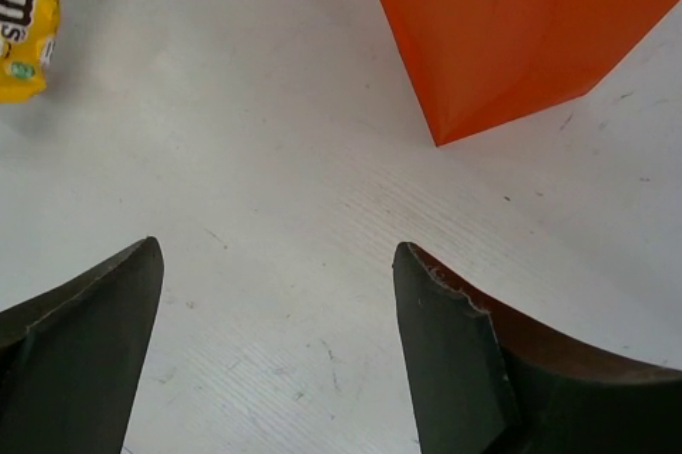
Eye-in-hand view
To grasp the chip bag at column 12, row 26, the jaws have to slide left.
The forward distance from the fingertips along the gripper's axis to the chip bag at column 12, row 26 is 9.9in.
